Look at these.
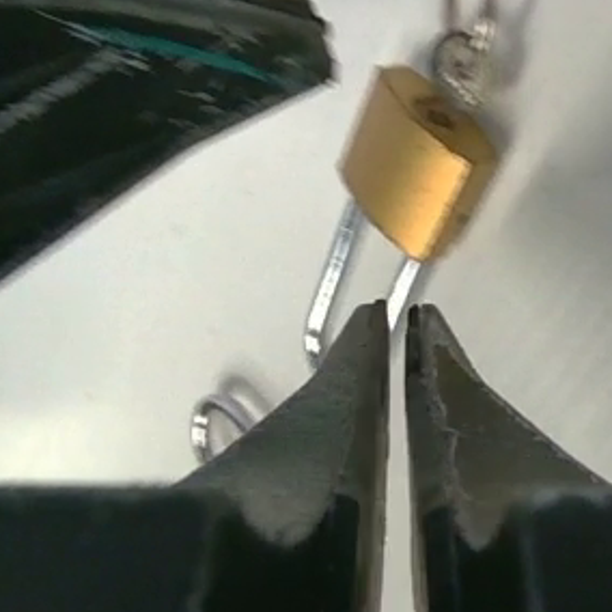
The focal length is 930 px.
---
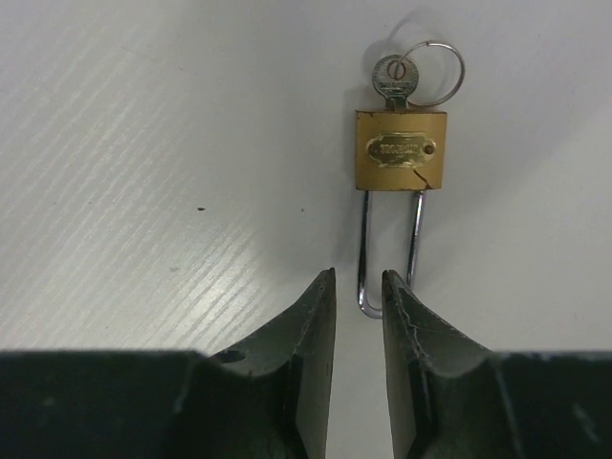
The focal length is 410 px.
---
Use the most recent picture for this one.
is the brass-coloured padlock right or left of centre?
right
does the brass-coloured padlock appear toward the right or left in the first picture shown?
right
